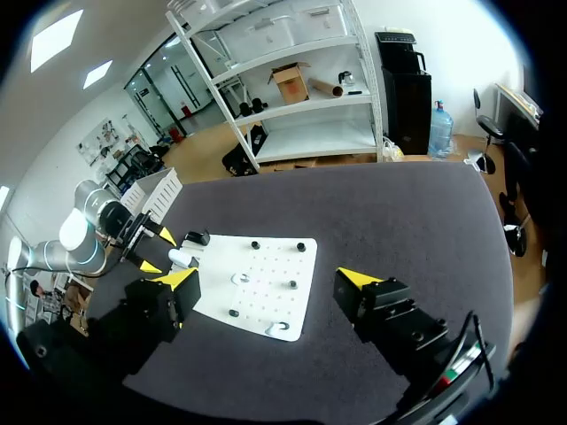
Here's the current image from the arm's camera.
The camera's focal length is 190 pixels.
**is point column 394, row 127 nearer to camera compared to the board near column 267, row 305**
Nope

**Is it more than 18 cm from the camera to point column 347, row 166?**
Yep

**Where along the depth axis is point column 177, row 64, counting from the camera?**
264.1 cm

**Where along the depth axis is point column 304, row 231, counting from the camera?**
31.2 cm

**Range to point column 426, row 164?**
29.1 cm

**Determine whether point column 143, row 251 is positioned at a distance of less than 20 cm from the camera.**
Nope

